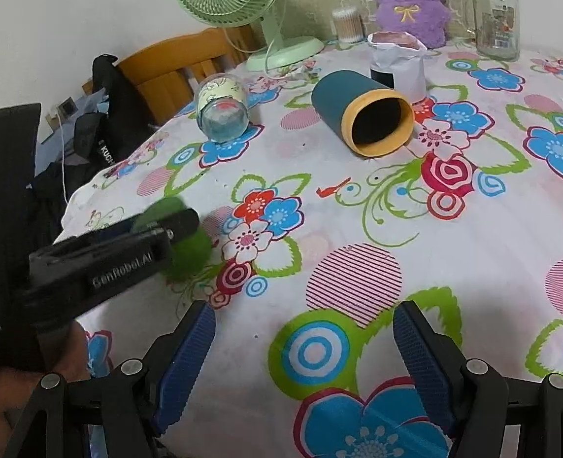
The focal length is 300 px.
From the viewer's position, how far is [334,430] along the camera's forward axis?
12.5 centimetres

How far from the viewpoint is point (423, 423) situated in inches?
4.43

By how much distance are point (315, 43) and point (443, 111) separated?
39.3cm

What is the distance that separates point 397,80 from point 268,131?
16.1 cm

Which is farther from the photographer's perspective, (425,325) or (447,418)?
(425,325)

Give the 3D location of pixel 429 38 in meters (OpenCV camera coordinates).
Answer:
(0.251, -0.334, 0.405)

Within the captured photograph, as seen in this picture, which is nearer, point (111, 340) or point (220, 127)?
point (111, 340)

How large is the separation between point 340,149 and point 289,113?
12.2 cm

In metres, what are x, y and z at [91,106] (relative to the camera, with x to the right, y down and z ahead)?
(-0.778, -0.488, 0.979)

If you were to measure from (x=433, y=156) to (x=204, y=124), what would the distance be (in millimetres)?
255

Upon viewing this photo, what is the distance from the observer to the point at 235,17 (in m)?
0.461

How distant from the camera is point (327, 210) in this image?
0.754ft

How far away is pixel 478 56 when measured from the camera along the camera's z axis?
1.181 feet

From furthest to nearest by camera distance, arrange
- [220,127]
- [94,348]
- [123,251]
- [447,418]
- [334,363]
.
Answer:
1. [220,127]
2. [94,348]
3. [334,363]
4. [123,251]
5. [447,418]

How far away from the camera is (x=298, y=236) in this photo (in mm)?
221

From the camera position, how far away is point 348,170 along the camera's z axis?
0.254 metres

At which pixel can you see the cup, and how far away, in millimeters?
(188, 247), 208 millimeters

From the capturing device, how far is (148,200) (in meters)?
0.337
